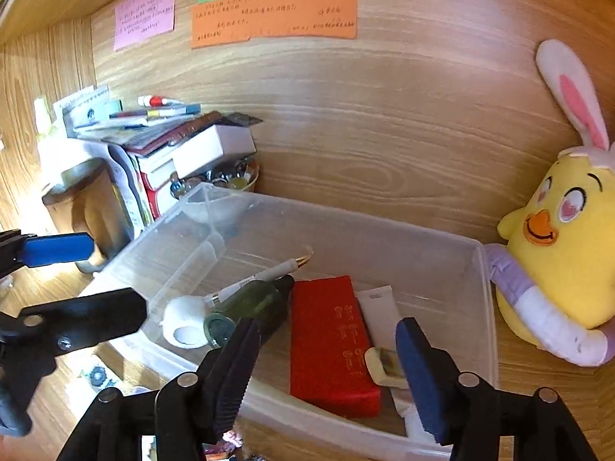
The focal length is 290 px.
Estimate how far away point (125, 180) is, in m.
0.260
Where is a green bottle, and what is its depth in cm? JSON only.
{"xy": [260, 300], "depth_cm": 19.6}
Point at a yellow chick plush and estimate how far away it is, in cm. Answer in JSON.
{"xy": [551, 235], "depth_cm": 16.1}
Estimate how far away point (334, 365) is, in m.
0.175
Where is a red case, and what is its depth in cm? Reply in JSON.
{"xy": [329, 375], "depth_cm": 16.9}
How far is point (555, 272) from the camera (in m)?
0.151
